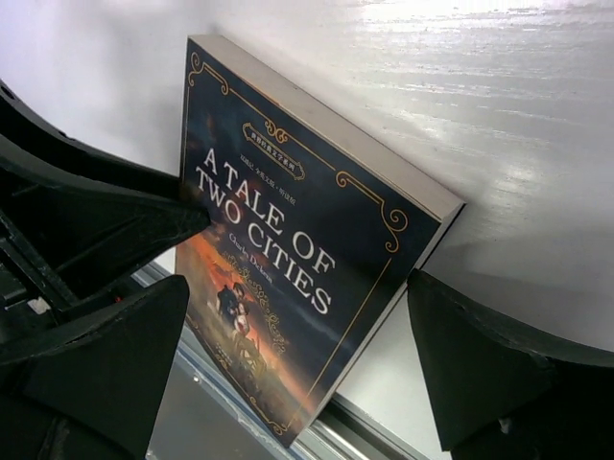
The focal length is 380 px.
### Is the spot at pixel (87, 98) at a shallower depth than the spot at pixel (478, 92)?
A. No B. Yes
A. No

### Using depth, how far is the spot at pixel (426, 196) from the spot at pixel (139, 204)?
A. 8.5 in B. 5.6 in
B. 5.6 in

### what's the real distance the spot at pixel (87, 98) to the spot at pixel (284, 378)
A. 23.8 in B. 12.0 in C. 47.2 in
B. 12.0 in

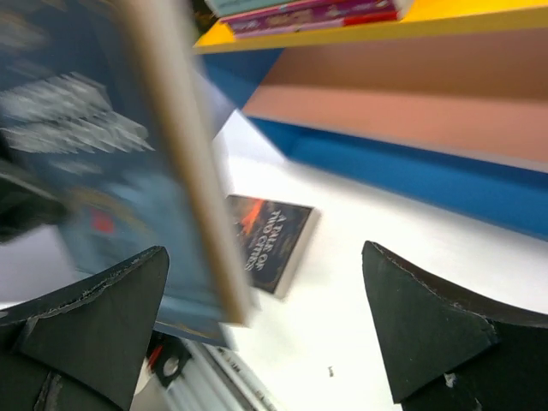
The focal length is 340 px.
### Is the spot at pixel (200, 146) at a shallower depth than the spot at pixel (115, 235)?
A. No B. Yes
B. Yes

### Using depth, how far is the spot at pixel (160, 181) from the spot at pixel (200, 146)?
1.1 in

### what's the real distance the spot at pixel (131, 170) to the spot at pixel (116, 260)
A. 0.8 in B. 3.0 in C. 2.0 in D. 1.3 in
B. 3.0 in

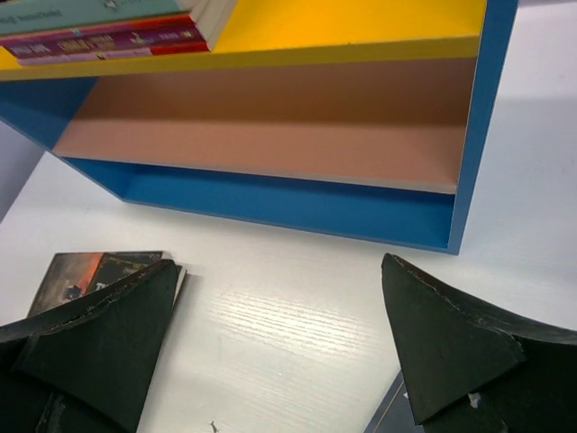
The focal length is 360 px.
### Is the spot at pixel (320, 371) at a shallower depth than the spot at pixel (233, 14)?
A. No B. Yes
A. No

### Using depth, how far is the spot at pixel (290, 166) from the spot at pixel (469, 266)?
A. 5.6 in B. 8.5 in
B. 8.5 in

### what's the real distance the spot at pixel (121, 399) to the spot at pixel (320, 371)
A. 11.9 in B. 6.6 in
A. 11.9 in

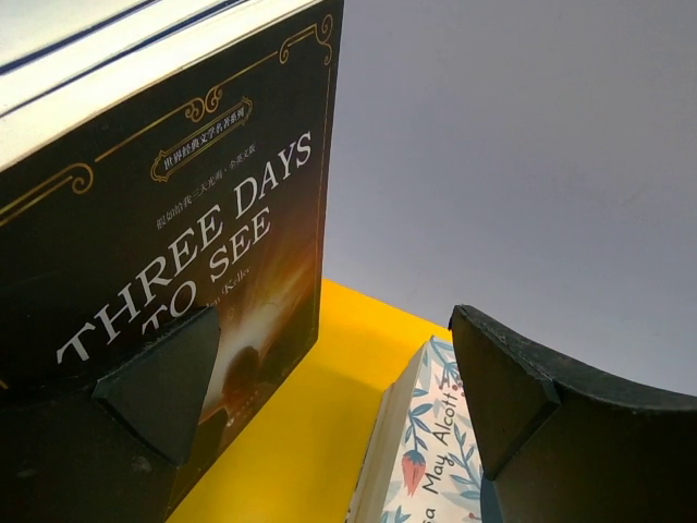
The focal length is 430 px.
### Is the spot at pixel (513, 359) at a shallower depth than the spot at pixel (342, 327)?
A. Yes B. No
A. Yes

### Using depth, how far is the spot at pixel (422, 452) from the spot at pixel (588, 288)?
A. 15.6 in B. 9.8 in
A. 15.6 in

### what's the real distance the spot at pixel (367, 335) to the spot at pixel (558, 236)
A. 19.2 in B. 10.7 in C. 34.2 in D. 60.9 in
B. 10.7 in

